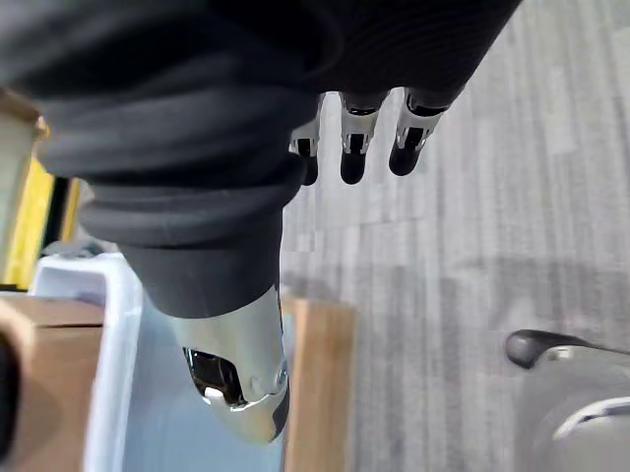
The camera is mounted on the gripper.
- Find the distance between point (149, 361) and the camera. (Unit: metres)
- Roughly 0.291 metres.
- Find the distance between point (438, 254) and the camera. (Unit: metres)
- Roughly 0.602 metres.
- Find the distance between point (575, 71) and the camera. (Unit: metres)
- Roughly 0.530 metres.
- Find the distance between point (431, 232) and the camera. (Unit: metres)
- Roughly 0.619 metres.
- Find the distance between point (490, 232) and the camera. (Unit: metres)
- Roughly 0.557 metres.
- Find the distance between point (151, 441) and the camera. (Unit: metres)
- Roughly 0.294 metres.
